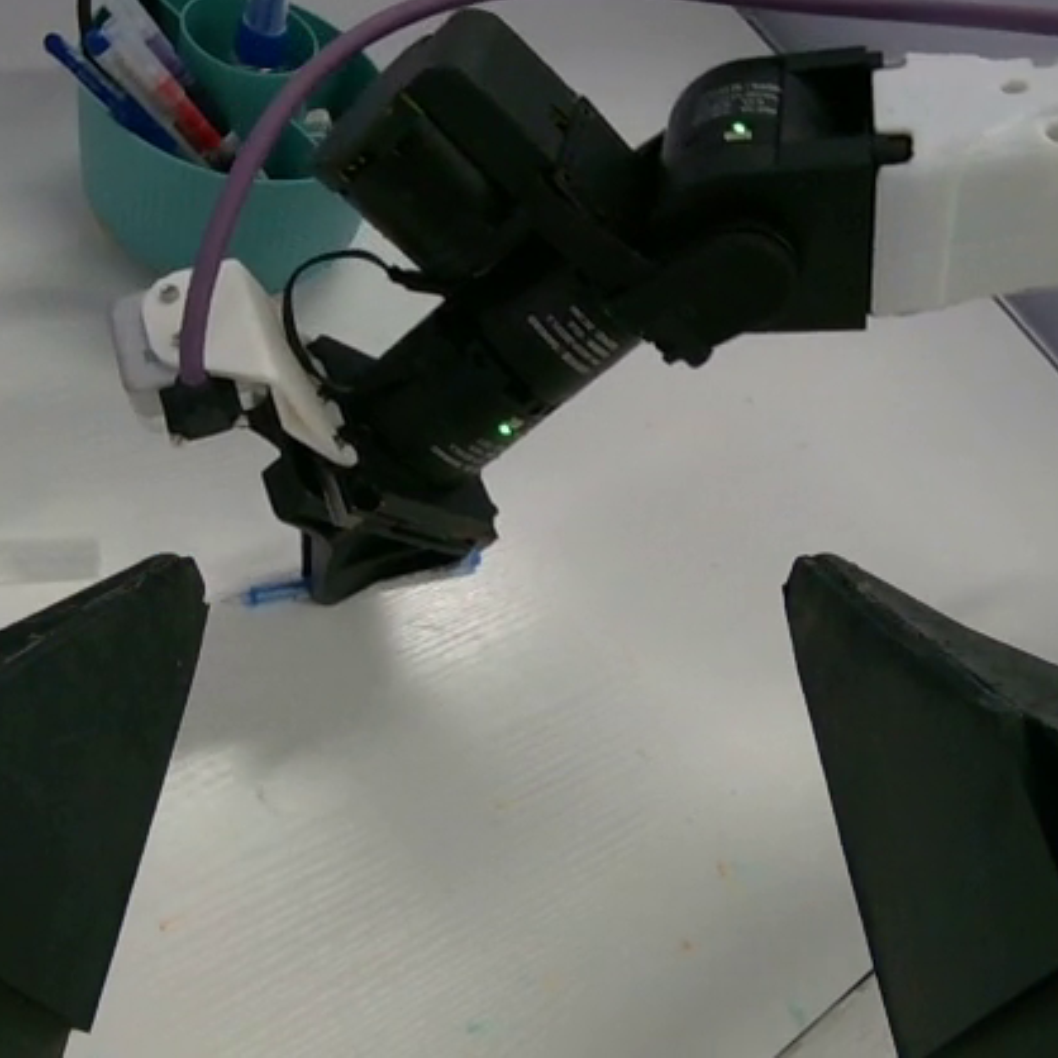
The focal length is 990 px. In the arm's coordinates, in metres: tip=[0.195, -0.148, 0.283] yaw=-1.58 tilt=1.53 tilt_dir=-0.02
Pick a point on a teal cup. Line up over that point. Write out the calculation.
Teal cup: pixel (132, 198)
Going straight down, the gripper lands at: (263, 939)
Error right in the image ≈ -0.114 m
Error up in the image ≈ 0.296 m
Image right, in the arm's axes = (cos(yaw), sin(yaw)) = (cos(-1.58), sin(-1.58)) = (-0.009, -1.000)
Image up, in the arm's axes = (-sin(yaw), cos(yaw)) = (1.000, -0.009)
Move = error right · image right + error up · image up = -0.114 · (-0.009, -1.000) + 0.296 · (1.000, -0.009) = (0.297, 0.111) m
Target = tip + move = (0.195, -0.148) + (0.297, 0.111) = (0.492, -0.037) m
Distance to move = √(0.297² + 0.111²) = 0.317 m
Lined up before the move (within 0.02 m)? 0.317 ≥ 0.02, so no
